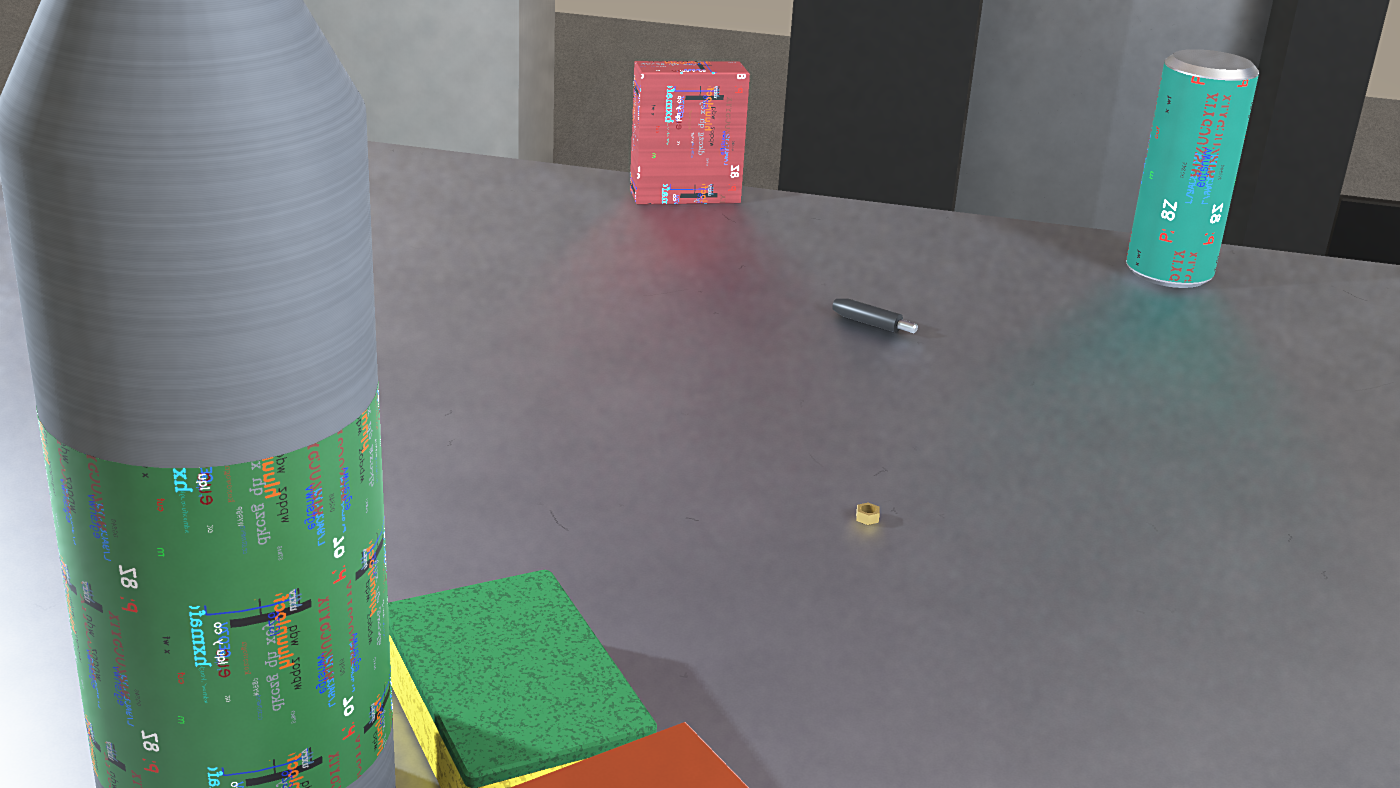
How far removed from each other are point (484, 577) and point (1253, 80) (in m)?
0.543

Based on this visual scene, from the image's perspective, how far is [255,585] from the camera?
0.400 meters

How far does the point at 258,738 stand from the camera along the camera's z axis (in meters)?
0.421

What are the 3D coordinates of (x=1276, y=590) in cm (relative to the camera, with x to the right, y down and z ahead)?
(23.9, 8.2, 64.2)

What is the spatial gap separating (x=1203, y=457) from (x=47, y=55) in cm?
56.4

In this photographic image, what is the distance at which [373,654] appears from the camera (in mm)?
445

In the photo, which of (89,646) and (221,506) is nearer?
(221,506)

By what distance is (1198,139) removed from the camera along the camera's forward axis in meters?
0.891

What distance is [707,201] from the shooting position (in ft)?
3.354

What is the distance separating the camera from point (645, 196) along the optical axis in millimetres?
1012

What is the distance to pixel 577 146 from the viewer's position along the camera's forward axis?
13.151 ft

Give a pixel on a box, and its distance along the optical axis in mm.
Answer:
[688,132], 998 mm

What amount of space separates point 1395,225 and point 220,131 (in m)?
3.077

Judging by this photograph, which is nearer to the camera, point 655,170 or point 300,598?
point 300,598

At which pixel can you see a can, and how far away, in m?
(1191,166), 0.899 m

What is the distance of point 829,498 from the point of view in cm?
69.0

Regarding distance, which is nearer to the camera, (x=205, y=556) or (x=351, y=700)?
(x=205, y=556)

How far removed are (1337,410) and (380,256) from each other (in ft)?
1.761

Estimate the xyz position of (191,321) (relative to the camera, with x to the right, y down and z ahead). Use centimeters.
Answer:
(-11.9, -1.7, 36.3)
